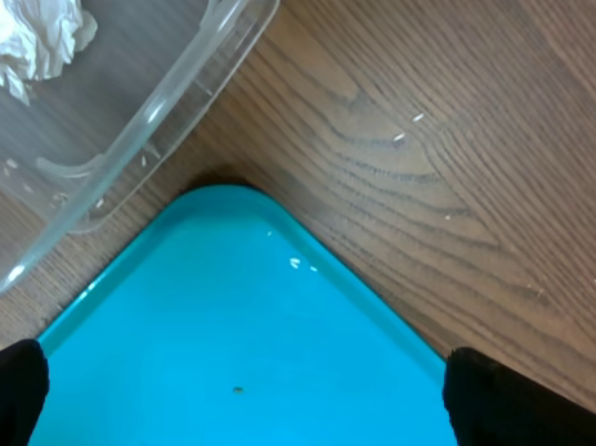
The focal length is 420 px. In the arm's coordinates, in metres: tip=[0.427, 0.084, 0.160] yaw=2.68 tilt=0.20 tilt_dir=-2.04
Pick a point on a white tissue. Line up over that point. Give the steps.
White tissue: pixel (21, 26)
Going straight down, the gripper lands at: (246, 204)
Gap right in the image ≈ -0.103 m
Gap up in the image ≈ 0.091 m
Image right, in the arm's axes = (cos(yaw), sin(yaw)) = (cos(2.68), sin(2.68)) = (-0.895, 0.445)
Image up, in the arm's axes = (-sin(yaw), cos(yaw)) = (-0.445, -0.895)
Move = gap right × image right + gap up × image up = -0.103 × (-0.895, 0.445) + 0.091 × (-0.445, -0.895) = (0.052, -0.127) m
Target = tip + move = (0.427, 0.084) + (0.052, -0.127) = (0.479, -0.043) m
Length of the move = √(0.052² + (-0.127)²) = 0.137 m
Lined up to begin with (within 0.02 m)? 0.137 ≥ 0.02, so no
